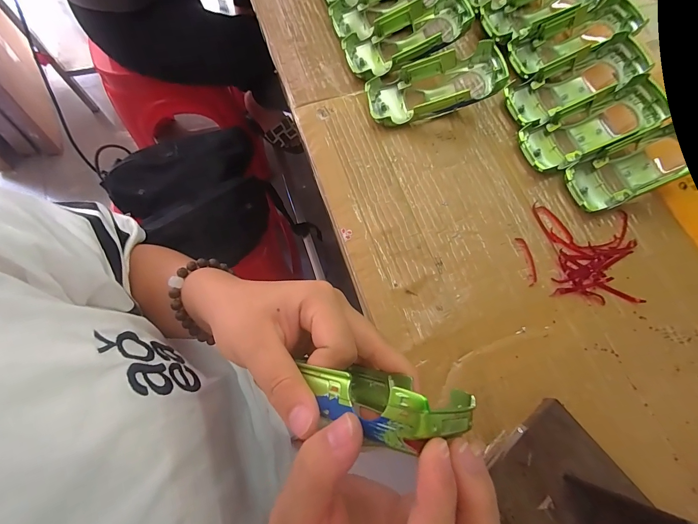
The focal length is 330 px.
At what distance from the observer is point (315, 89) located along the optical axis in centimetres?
34.8

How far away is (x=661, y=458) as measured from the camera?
0.254 meters

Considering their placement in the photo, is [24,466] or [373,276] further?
[373,276]

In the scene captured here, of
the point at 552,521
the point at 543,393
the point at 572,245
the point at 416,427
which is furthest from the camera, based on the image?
the point at 572,245

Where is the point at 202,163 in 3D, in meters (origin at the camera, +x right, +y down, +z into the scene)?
(-0.267, -0.179, 0.609)

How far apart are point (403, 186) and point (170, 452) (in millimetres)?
272

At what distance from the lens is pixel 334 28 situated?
0.376 meters

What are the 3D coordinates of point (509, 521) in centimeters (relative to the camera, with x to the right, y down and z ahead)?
(11.1, 17.8, 23.0)

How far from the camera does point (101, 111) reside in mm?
1260

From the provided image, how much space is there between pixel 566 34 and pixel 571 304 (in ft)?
1.022

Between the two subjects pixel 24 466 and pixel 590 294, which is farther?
pixel 590 294

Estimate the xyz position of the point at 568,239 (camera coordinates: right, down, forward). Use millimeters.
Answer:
(204, -21, 311)

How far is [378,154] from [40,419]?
304 mm

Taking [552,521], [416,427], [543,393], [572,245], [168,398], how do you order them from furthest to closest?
1. [572,245]
2. [543,393]
3. [552,521]
4. [168,398]
5. [416,427]

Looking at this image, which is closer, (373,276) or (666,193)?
(373,276)

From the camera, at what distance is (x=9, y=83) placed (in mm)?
1129

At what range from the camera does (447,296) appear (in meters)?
0.288

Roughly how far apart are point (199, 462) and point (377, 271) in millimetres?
187

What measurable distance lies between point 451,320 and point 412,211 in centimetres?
10.4

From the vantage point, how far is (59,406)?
162 millimetres

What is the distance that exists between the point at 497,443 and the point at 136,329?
0.272m

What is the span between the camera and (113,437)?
0.174 m

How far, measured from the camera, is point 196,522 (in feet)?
0.639
